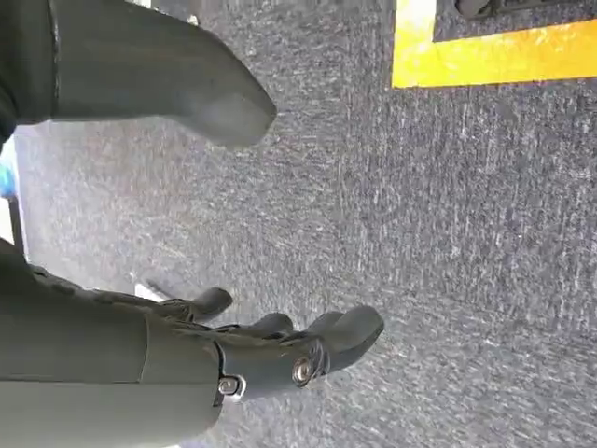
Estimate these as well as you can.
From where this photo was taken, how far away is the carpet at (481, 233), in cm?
57.5cm.

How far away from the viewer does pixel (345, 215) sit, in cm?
73.7cm.

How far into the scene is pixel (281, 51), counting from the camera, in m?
0.782m.

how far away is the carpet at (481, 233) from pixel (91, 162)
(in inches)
56.8in.

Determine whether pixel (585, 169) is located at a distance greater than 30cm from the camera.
Yep.

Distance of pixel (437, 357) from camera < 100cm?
Yep.

